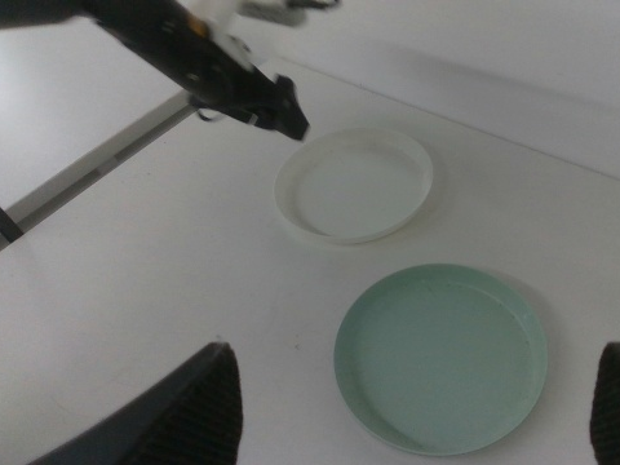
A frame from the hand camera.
Input: From fingertips to the green bowl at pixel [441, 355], what's the distance, in metres?
Output: Approximately 0.416m.
